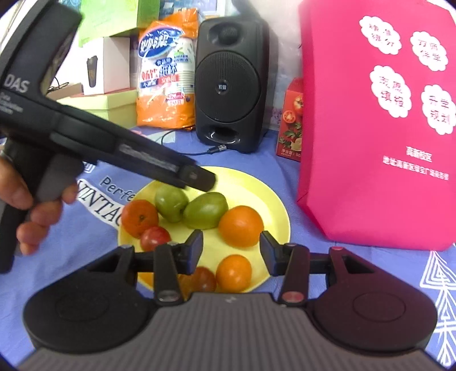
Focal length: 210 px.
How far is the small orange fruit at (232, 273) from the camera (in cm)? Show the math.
True size ~ 3.1 cm
Opposite edges: (215, 273), (252, 273)
Size in the image = 252 - 215 = 37 px
Depth = focal length * true size / size in the image = 210 * 3.1 / 37 = 17.6 cm
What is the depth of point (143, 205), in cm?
21.0
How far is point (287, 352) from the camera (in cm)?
3.5
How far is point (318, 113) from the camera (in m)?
0.196
